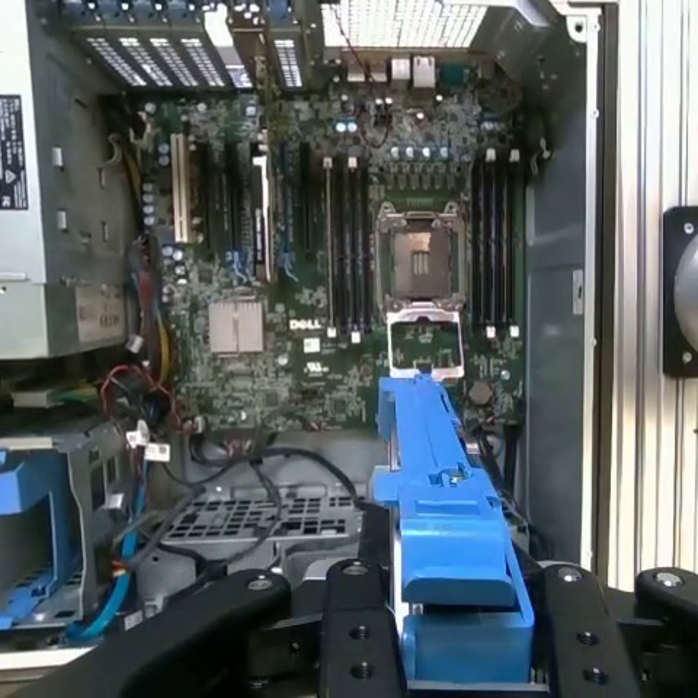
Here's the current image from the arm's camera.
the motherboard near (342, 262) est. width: 31.1 cm
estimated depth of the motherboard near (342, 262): 49.4 cm
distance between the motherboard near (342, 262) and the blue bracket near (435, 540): 40.4 cm
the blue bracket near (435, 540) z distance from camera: 11.0 cm
